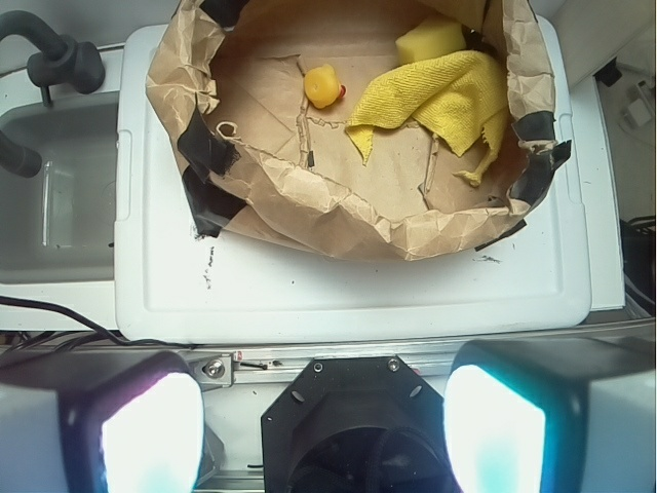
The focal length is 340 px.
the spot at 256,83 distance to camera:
29.0 cm.
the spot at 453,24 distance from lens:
24.8 cm.
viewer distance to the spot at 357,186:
27.8 cm.
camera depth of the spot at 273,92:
28.9 cm.
